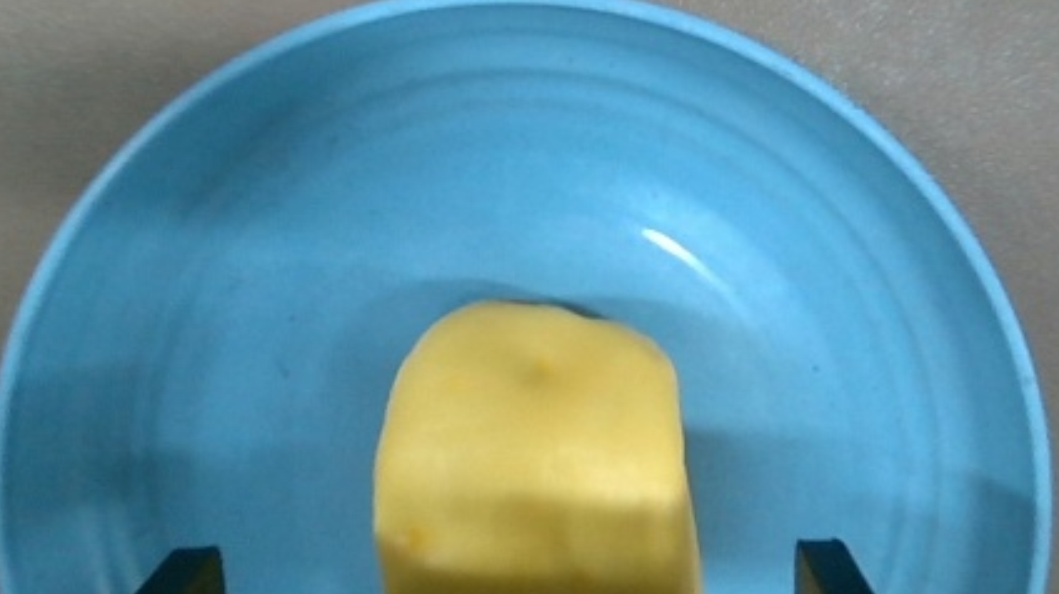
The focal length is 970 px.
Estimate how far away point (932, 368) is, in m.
0.181
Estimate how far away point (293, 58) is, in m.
0.169
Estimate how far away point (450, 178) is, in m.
0.186
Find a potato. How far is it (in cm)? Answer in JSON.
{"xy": [533, 547], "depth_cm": 15.3}
